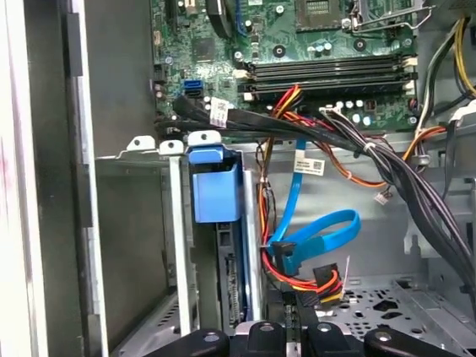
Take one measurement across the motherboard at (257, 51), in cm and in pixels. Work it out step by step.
Real size ≈ 24.3 cm
Opposite edges: (154, 51), (414, 51)
Size in pixels = 414 - 154 = 260 px
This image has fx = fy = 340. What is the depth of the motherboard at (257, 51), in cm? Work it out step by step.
Depth = focal length · real size / size in pixels = 340 · 24.3 / 260 = 31.8 cm
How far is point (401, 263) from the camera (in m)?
0.326
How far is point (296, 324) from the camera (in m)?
0.131
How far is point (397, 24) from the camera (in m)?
0.293
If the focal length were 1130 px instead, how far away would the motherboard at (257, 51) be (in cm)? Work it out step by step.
Depth = focal length · real size / size in pixels = 1130 · 24.3 / 260 = 105.6 cm
